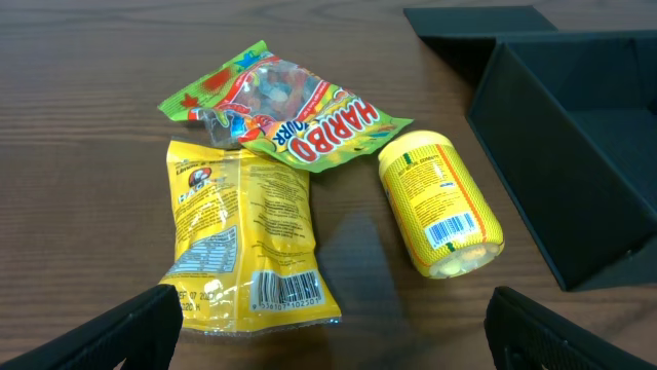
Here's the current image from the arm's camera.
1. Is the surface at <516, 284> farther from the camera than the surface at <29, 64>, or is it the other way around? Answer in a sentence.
Of the surface at <516, 284> and the surface at <29, 64>, the more remote from the camera is the surface at <29, 64>.
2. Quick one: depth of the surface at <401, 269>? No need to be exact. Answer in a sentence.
The camera is separated from the surface at <401, 269> by 226 mm.
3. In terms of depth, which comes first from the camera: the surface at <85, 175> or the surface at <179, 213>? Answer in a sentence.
In this photo, of the surface at <85, 175> and the surface at <179, 213>, the one closer to the camera is the surface at <179, 213>.
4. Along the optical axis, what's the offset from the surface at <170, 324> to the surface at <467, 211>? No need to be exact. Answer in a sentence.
How much farther the surface at <467, 211> is than the surface at <170, 324> from the camera: 96 mm.
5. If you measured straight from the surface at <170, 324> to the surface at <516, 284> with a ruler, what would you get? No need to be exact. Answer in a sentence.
A straight line from the surface at <170, 324> to the surface at <516, 284> would be 214 mm long.
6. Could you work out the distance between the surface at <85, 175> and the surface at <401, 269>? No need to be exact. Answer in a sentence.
The real-world distance between the surface at <85, 175> and the surface at <401, 269> is approximately 260 mm.
